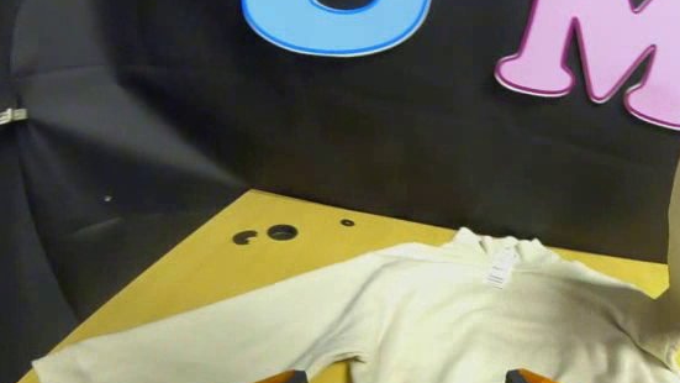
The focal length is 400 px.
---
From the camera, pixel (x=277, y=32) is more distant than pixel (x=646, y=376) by 22 cm.
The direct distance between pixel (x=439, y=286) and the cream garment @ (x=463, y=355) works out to 16 cm.
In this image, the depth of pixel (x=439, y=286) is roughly 57 cm.
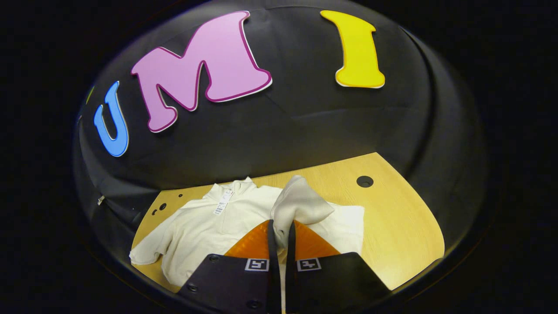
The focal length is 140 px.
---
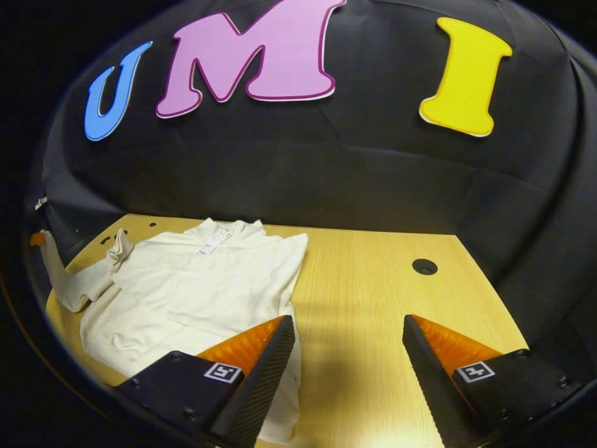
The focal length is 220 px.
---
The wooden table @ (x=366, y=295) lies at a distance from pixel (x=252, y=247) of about 25 cm.
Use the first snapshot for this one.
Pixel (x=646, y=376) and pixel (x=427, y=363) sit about 29 cm from each other.
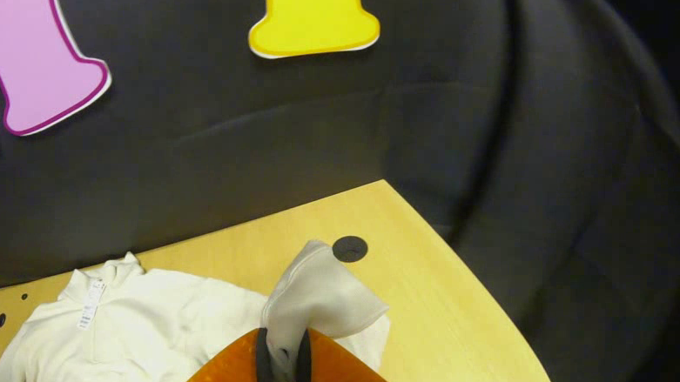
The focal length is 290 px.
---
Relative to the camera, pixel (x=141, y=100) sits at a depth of 23 cm.
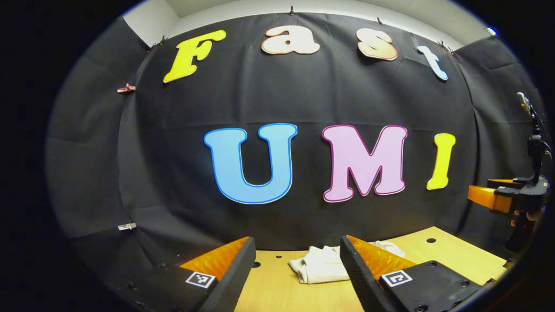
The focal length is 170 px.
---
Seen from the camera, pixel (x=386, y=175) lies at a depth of 54 cm.
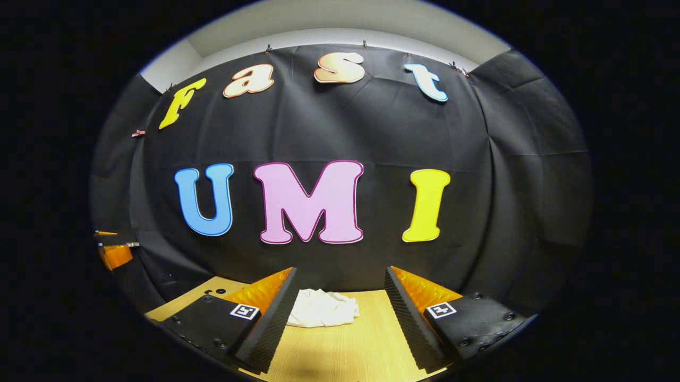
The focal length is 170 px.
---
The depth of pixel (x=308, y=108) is 53 cm.
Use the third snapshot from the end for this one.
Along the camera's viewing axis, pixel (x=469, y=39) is 37 cm out.
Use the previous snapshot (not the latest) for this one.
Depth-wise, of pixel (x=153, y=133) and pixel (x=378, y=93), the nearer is pixel (x=378, y=93).
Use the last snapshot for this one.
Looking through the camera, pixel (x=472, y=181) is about 59 cm away.
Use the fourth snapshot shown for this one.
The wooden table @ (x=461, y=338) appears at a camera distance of 28 cm.
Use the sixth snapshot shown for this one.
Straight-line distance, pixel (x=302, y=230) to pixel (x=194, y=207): 45 cm.
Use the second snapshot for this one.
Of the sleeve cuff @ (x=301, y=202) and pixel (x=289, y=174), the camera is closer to the sleeve cuff @ (x=301, y=202).
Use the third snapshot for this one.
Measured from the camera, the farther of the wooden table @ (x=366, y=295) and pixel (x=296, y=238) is pixel (x=296, y=238).
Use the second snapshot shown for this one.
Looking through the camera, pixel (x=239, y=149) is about 39 cm away.
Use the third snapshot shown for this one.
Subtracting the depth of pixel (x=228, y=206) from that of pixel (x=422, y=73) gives -29 cm.
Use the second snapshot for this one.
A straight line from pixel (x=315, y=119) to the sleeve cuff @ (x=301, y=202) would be 27 cm long.
